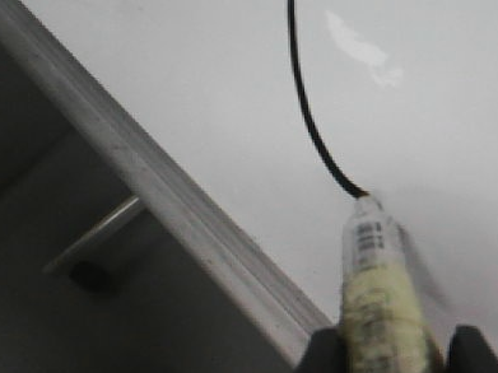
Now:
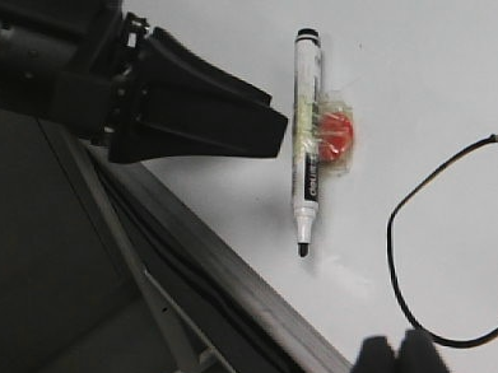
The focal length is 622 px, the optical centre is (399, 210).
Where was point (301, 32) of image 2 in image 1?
out of view
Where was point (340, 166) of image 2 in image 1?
out of view
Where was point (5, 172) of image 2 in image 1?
out of view
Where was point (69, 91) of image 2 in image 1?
moved
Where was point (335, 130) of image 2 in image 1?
out of view
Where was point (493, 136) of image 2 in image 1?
out of view
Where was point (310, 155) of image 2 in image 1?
out of view
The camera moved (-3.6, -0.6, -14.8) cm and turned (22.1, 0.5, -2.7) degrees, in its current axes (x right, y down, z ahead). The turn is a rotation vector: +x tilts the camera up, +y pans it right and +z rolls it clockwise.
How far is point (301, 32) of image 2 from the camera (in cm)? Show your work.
Match in image 1: out of view, so can't triangulate
Estimated depth ≈ 37.2 cm
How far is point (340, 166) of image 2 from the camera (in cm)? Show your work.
Match in image 1: out of view, so can't triangulate
Estimated depth ≈ 36.8 cm
